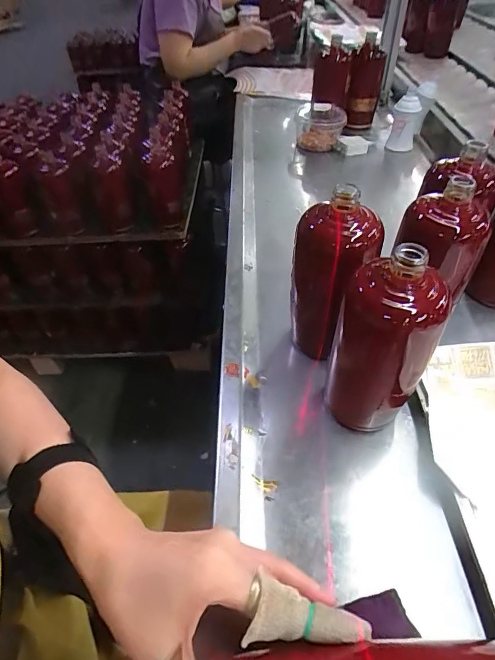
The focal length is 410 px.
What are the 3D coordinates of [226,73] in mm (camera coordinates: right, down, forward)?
(-65, -811, 1292)

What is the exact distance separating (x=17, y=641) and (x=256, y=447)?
0.770ft

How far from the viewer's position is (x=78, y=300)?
1179 millimetres

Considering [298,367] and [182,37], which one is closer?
[298,367]

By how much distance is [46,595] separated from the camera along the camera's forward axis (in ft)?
1.15

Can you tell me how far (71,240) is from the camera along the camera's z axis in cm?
101.1

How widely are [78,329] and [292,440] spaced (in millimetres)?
982

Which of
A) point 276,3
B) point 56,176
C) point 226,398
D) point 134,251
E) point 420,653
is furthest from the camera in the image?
point 276,3

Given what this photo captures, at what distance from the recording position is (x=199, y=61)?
1.36 meters

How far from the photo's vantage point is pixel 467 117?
3.091ft

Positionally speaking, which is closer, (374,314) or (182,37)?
(374,314)

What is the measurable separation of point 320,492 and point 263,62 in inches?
56.77

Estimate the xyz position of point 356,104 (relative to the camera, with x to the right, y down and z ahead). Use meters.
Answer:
(0.265, -0.549, 0.995)

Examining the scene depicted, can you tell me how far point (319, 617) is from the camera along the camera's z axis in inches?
8.63

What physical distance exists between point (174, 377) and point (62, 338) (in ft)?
1.16

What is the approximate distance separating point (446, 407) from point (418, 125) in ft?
2.55

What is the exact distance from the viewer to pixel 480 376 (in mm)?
435

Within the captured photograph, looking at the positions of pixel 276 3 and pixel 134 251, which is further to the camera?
pixel 276 3

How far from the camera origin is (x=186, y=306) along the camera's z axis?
1.20 metres

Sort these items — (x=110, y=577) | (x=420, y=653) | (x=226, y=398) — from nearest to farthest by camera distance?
1. (x=420, y=653)
2. (x=110, y=577)
3. (x=226, y=398)

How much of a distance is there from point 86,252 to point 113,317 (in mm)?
207

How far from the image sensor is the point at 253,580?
0.23 metres

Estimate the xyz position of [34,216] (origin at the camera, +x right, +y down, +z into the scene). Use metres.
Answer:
(-0.513, -0.273, 0.984)
